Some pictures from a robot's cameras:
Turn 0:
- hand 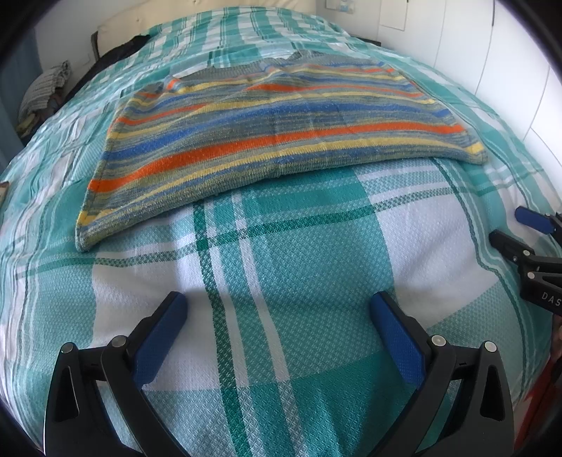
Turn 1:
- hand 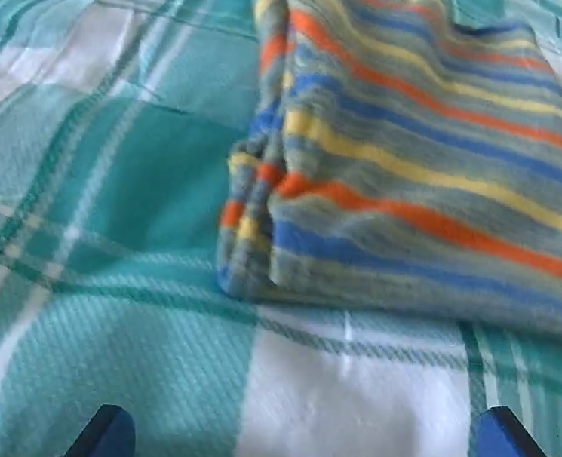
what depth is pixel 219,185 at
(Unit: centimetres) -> Approximately 16.2 cm.
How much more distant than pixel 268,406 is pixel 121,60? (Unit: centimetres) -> My estimate is 7.7 cm.
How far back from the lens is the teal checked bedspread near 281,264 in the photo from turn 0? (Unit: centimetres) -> Roughly 9.4 cm.
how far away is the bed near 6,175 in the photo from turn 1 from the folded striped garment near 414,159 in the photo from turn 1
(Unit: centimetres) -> About 15.7 cm, straight-line.
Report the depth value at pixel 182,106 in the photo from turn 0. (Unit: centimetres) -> Roughly 15.1 cm.
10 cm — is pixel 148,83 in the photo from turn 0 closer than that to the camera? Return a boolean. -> false
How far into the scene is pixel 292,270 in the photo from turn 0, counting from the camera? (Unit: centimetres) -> Roughly 9.3 cm from the viewpoint.
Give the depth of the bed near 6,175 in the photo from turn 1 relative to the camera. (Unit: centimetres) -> Its depth is about 14.4 cm.
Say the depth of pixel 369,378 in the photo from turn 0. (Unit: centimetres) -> Close to 7.4 cm.
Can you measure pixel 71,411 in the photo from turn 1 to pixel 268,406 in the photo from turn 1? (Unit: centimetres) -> approx 5.3 cm
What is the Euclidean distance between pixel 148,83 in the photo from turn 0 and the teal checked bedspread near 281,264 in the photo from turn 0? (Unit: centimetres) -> 37.5 cm
